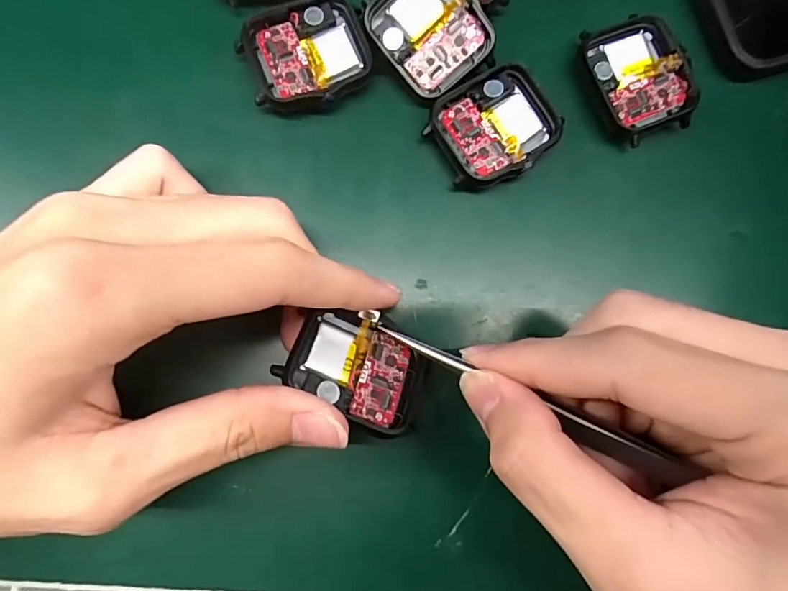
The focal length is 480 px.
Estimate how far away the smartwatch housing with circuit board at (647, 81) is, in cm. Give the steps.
Edges: (599, 30), (636, 147)
Actual size ≈ 4.8 cm
Apparent size = √((636 − 599)² + (147 − 30)²) = 123 px
Distance from the camera = focal length × actual size ÷ apparent size = 480 × 4.8 ÷ 123 = 18.7 cm
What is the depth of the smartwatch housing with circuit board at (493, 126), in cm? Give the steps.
Edges: (453, 184), (562, 118)
Actual size ≈ 4.8 cm
Apparent size = √((562 − 453)² + (184 − 118)²) = 127 px
Distance from the camera = focal length × actual size ÷ apparent size = 480 × 4.8 ÷ 127 = 18.1 cm
